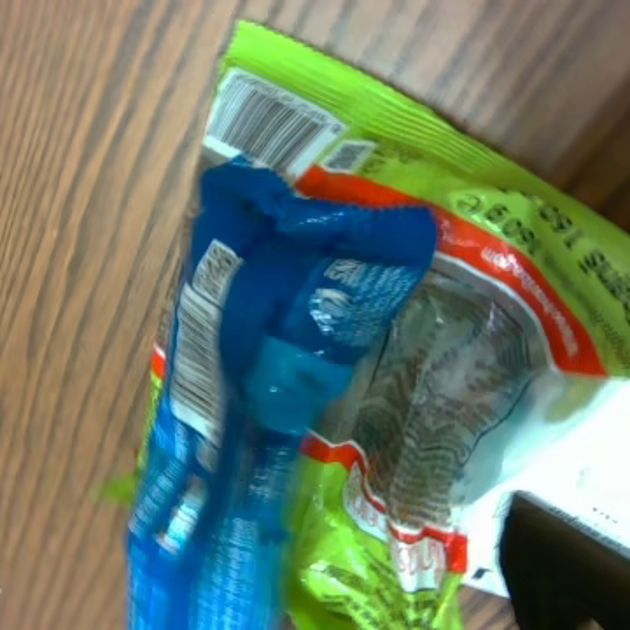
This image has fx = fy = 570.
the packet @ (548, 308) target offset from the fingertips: right by 6.8 cm, then up by 2.1 cm, then forward by 4.1 cm
